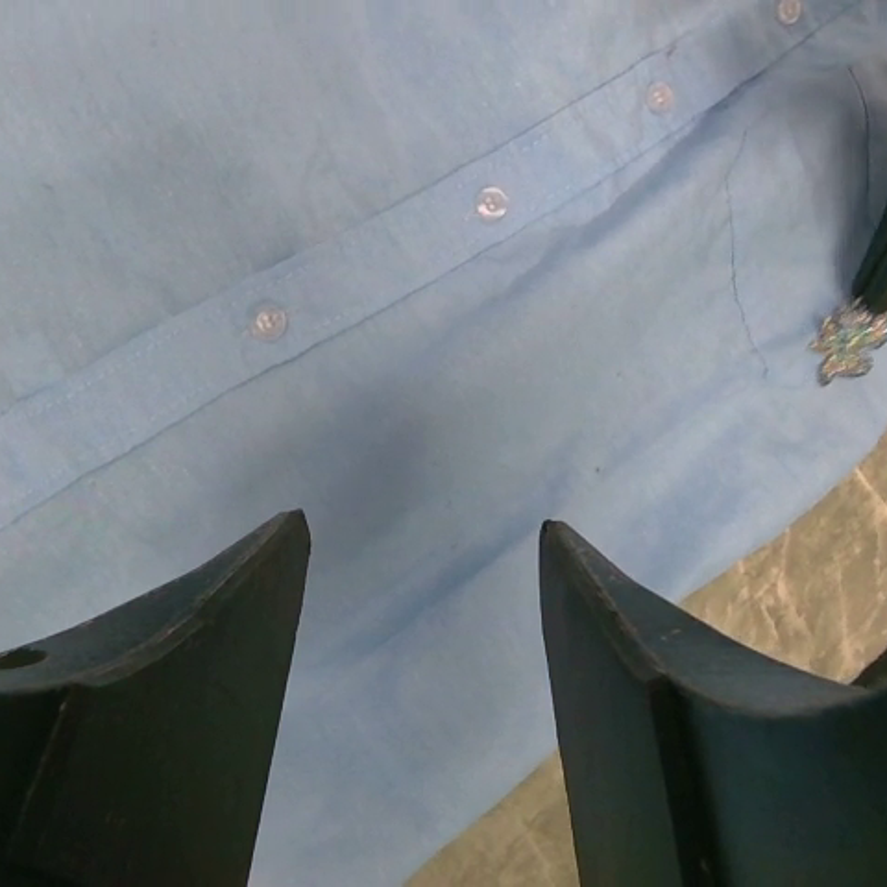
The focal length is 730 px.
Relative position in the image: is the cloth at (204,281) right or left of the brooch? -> left
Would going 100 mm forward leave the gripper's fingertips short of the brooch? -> yes
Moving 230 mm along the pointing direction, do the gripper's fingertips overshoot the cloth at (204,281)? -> yes
